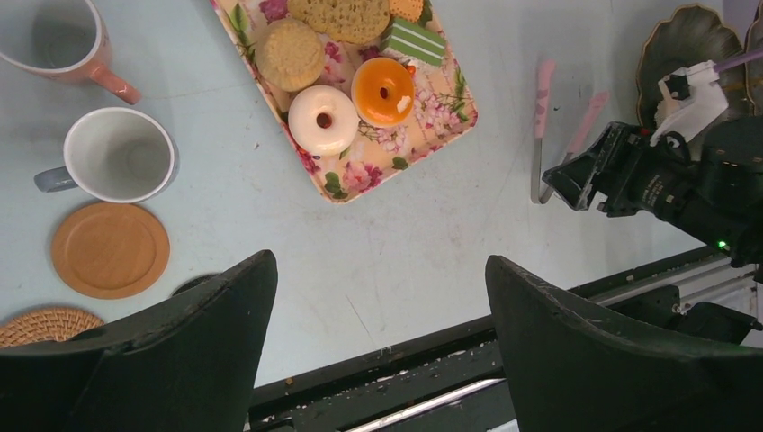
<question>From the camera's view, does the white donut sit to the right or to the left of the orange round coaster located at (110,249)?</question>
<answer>right</answer>
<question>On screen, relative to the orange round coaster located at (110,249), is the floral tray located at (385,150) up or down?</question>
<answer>up</answer>
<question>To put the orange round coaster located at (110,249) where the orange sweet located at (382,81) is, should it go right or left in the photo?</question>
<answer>right</answer>
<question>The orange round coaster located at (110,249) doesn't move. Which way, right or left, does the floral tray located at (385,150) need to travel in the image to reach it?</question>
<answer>left</answer>
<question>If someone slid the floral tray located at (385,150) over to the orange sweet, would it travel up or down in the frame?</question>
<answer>up</answer>
